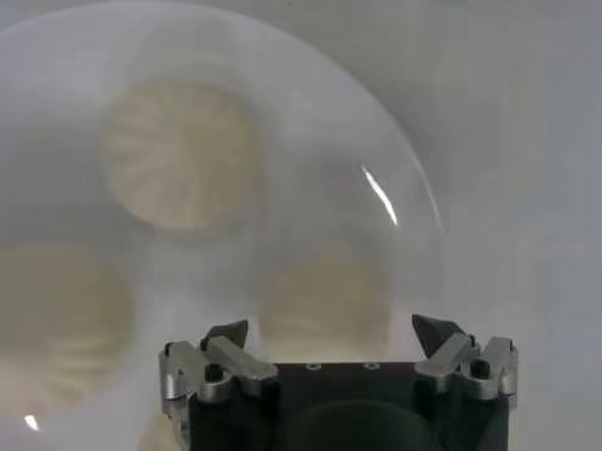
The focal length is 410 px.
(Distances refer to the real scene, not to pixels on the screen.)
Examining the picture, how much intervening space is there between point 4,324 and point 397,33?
0.955 ft

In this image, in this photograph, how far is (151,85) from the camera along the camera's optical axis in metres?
0.223

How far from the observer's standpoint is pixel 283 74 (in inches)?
9.41

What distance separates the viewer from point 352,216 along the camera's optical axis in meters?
0.258

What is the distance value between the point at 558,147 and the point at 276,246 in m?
0.241

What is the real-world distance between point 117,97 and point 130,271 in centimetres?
9.4

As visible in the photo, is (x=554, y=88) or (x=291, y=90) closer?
(x=291, y=90)

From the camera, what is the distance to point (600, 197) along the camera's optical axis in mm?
323

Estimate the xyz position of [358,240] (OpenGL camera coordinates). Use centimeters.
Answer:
(3.7, -1.0, -26.0)

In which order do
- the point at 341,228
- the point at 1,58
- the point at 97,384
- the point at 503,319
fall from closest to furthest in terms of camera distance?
1. the point at 1,58
2. the point at 97,384
3. the point at 341,228
4. the point at 503,319

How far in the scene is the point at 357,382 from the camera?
15.2cm

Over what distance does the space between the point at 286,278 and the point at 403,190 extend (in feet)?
0.309

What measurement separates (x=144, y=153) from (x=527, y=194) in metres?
0.273

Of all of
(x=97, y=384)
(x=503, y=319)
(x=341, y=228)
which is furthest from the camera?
(x=503, y=319)

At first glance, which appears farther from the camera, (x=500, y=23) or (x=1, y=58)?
(x=500, y=23)

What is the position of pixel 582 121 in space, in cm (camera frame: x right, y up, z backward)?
(23.0, 8.4, -32.0)

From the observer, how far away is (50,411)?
8.31 inches

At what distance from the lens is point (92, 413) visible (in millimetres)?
219

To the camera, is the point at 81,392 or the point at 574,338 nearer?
the point at 81,392

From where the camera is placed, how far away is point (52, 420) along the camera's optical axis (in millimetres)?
214

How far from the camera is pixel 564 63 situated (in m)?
0.316

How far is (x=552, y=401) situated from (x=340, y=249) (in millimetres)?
222

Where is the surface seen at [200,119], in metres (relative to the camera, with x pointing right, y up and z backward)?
(-0.057, 0.060, -0.233)
